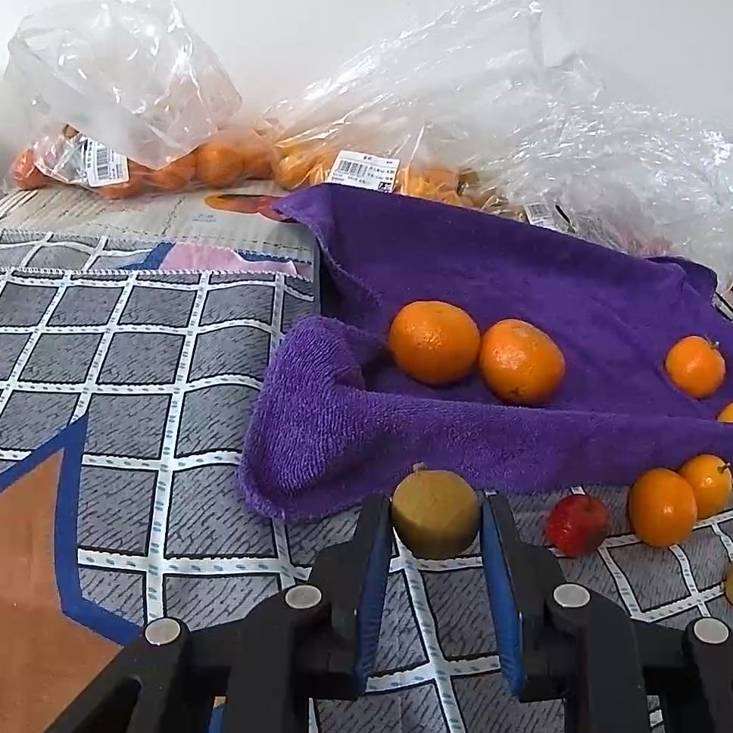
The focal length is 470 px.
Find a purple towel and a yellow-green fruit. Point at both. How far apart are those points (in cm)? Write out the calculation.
Purple towel: at (518, 272), depth: about 33.7 cm
Yellow-green fruit: at (434, 513), depth: about 11.0 cm
Difference across the image: about 13.3 cm
Depth difference = 33.7 - 11.0 = 22.7 cm
Total distance = sqrt(difference across the image^2 + depth difference^2) = sqrt(13.3^2 + 22.7^2) = 26.3 cm
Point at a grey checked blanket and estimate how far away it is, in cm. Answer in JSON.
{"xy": [63, 357], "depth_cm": 15.7}
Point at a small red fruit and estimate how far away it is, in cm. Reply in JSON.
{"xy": [577, 525], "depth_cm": 16.2}
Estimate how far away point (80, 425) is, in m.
0.14
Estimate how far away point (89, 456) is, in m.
0.13
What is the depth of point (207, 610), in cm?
11.1
